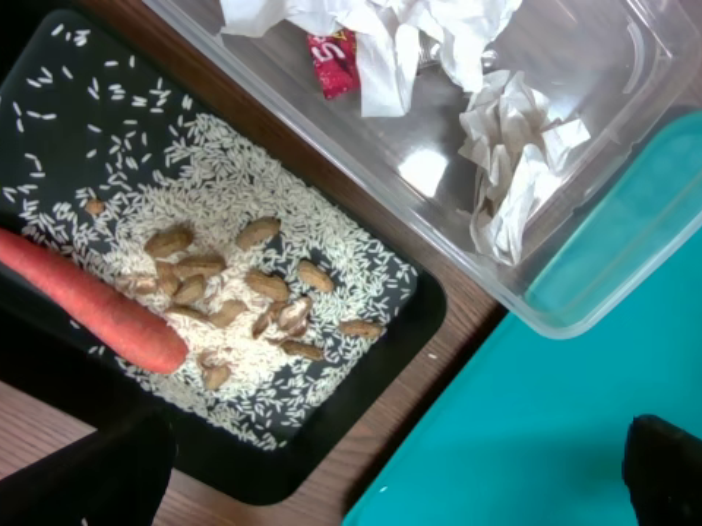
(1) If the image were flipped vertically, which would be further left, the carrot or the red wrapper?
(a) the carrot
(b) the red wrapper
Solution: a
(2) To stop the carrot from being pushed sideways into the red wrapper, which side of the carrot should a stopper go on, right or left, as the camera sees it?
(a) right
(b) left
Solution: a
